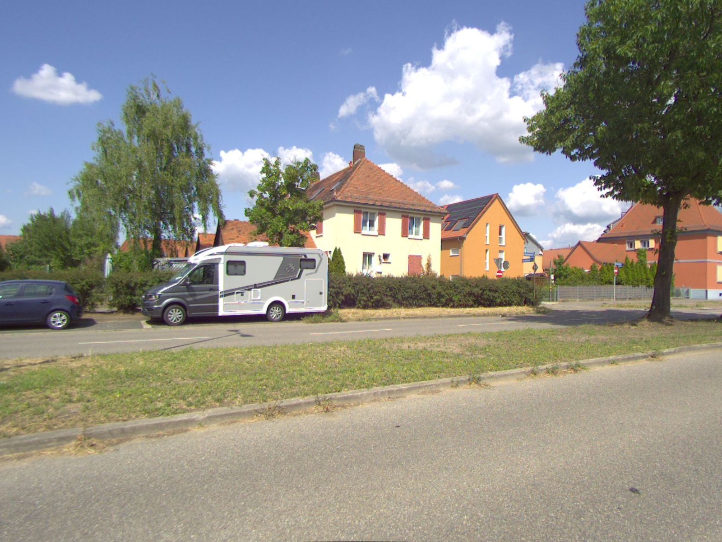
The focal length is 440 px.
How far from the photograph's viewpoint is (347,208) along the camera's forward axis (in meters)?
29.5

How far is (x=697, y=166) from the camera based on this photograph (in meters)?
12.9

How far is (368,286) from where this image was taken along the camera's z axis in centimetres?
2169

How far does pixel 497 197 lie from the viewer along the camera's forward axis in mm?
51043

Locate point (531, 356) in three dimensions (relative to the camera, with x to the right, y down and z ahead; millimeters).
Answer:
(2800, 1352, 7295)

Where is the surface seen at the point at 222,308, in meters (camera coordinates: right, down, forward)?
(-5.04, 1.30, 16.14)

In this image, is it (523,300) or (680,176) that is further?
(523,300)

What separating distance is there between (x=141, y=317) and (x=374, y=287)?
10452mm

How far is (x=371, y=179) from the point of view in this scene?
32217 millimetres

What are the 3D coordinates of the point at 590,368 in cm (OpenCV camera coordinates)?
(372, 151, 721)

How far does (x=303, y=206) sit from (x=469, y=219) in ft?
109

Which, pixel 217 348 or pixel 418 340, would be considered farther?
pixel 418 340

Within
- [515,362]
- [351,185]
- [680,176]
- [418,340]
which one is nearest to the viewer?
[515,362]

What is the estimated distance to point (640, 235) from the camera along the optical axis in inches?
1863

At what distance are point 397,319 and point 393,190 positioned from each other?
17.1 metres

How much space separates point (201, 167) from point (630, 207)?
46.3m

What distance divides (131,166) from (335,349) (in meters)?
22.4

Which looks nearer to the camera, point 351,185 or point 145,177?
point 145,177

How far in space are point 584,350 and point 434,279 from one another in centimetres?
1587

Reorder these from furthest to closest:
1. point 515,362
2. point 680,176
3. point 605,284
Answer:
point 605,284
point 680,176
point 515,362

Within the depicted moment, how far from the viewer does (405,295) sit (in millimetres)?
22799

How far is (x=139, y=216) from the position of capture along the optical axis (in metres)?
25.0

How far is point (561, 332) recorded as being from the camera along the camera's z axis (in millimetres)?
11151
